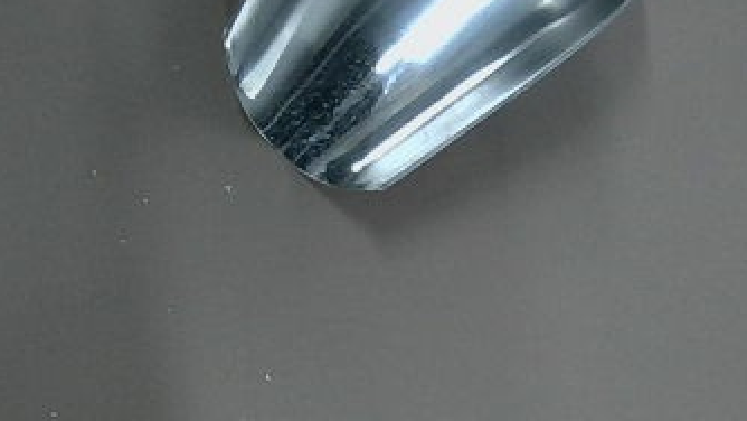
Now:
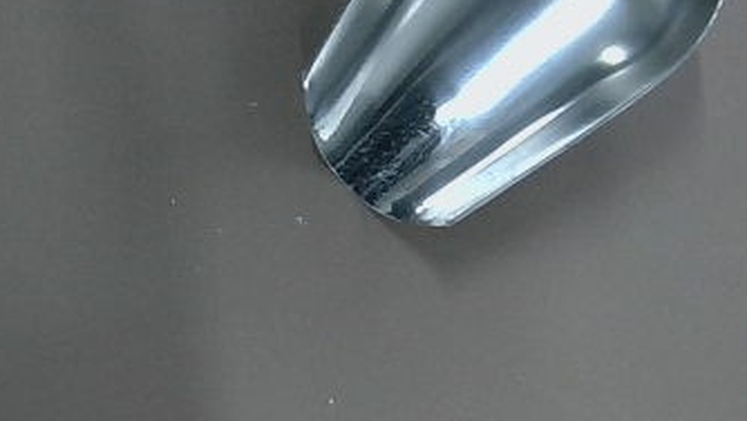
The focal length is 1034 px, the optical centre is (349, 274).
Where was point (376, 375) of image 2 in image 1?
[315, 347]
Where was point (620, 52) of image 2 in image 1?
[558, 0]
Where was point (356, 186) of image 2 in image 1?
[287, 151]
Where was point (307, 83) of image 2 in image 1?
[230, 42]
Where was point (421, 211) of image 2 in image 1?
[357, 172]
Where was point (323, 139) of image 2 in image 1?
[249, 100]
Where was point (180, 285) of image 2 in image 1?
[105, 259]
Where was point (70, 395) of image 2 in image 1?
out of view
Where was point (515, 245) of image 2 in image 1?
[456, 207]
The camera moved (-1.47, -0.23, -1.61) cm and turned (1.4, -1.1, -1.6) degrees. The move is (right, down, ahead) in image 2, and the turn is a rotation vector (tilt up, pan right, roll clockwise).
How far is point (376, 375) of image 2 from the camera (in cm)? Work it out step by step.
Same point in image 1: (315, 347)
Lens distortion: small
Without the rotation = (315, 347) rotated by (-1.4, 1.1, 1.6) degrees = (332, 372)
Shift in x = 332 - 376 = -44 px
Pixels from centre = 332 - 349 = -17 px
Depth = (focal length · move right - pixels from centre · move ahead) / shift = (1034 · (-1.47) - (-17) · (-1.61)) / (-44) = (-1519.98 - 27.37) / (-44) = -1547.35 / (-44) = 35.2 cm
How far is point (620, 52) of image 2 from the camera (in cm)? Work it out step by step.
Same point in image 1: (558, 0)
Lens distortion: small
Without the rotation = (558, 0) rotated by (-1.4, 1.1, 1.6) degrees = (585, 32)
Shift in x = 585 - 620 = -35 px
Pixels from centre = 585 - 349 = 236 px
Depth = (focal length · move right - pixels from centre · move ahead) / shift = (1034 · (-1.47) - 236 · (-1.61)) / (-35) = (-1519.98 - (-379.96)) / (-35) = -1140.02 / (-35) = 32.6 cm
